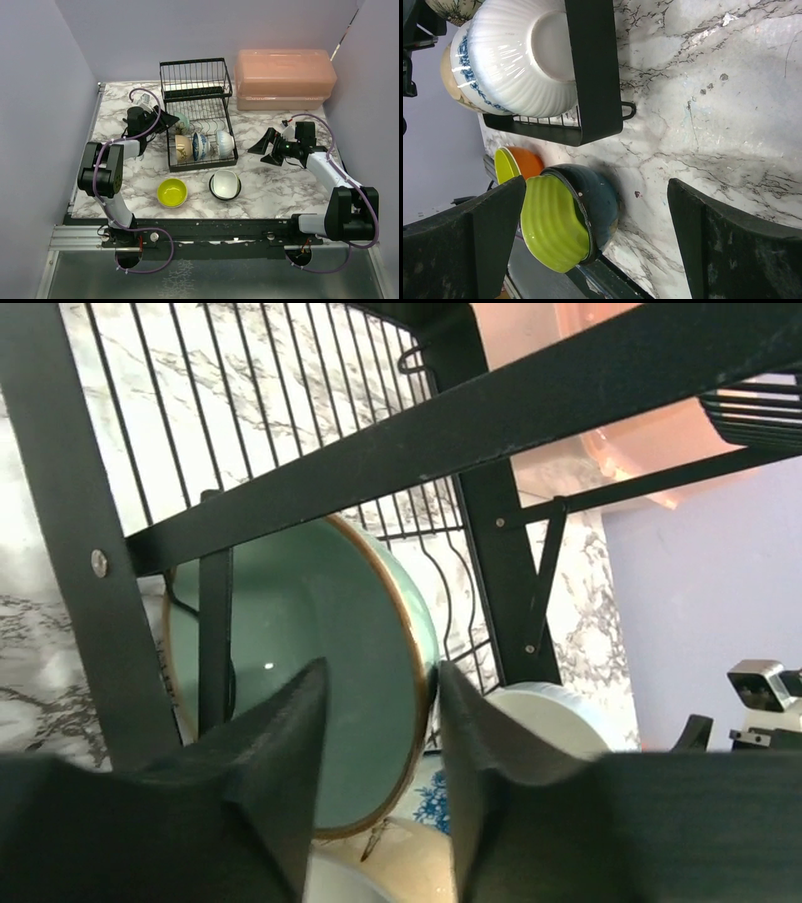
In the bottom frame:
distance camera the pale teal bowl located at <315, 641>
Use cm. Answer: 19.0
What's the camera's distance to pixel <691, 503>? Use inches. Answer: 28.9
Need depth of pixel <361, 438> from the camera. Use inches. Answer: 3.3
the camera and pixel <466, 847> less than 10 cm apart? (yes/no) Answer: Yes
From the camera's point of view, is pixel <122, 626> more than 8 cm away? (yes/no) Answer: Yes
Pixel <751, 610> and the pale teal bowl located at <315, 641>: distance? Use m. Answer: 0.738
